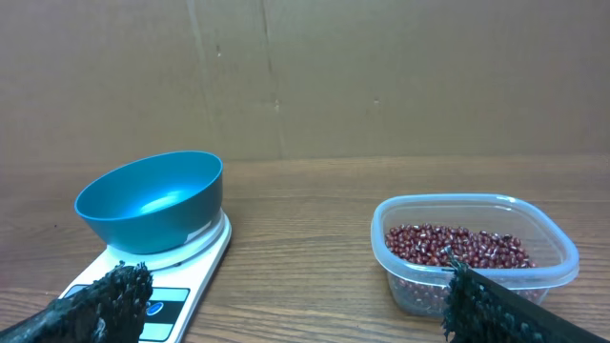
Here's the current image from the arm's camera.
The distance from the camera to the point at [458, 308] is 3.5 inches.
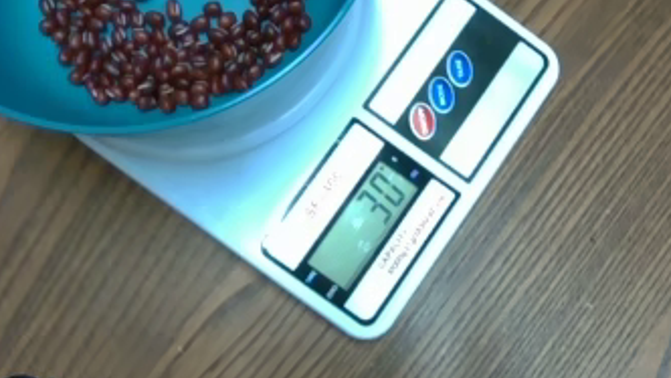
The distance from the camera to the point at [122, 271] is 11.4 inches.
